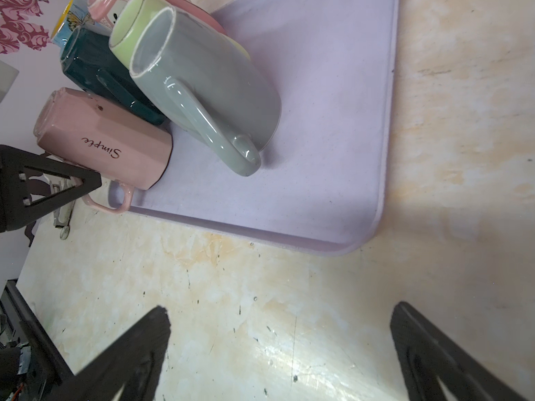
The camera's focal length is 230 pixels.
Query: Which way must the camera pan, left or right, for the pink mug seen at (86, 130) to arrive at the middle of the frame?
A. right
B. left
Result: B
Query: For a grab at the centre of this view, which way should the robot correct to get the pink mug seen at (86, 130), right or left?
A. left
B. right
Result: A
